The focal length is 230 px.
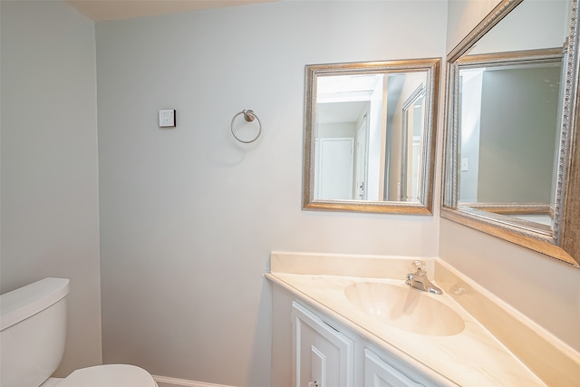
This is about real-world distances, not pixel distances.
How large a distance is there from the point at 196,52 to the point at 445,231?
1672 mm

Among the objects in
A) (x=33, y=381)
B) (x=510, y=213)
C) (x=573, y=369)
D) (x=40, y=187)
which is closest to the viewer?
(x=573, y=369)

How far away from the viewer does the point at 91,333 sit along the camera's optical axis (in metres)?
1.48

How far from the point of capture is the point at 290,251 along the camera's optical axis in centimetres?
133

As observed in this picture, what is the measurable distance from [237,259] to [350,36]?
1.37m

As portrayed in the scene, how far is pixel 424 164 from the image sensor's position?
1.18 meters

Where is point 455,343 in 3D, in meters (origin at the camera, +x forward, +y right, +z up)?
(0.74, 0.52, -0.47)

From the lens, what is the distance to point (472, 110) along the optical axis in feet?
2.99

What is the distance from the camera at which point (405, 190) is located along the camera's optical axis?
120 cm

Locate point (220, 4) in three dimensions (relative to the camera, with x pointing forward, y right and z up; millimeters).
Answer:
(1310, -389, 1057)

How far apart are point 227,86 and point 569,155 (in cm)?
140

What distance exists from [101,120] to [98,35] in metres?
0.52

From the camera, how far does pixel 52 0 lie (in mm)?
1239

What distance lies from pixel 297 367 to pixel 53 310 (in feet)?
3.73

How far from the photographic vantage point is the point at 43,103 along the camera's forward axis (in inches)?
47.3

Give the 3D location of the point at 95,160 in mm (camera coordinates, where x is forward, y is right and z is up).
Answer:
(1471, -1224, 205)

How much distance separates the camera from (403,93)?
1.19 metres

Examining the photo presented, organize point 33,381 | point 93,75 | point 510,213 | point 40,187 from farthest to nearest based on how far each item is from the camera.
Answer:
point 93,75
point 40,187
point 33,381
point 510,213

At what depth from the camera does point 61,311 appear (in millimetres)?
1076

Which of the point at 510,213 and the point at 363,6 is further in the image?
the point at 363,6

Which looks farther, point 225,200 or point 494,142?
point 225,200

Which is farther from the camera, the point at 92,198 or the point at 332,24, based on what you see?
the point at 92,198

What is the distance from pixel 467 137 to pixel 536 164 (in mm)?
343
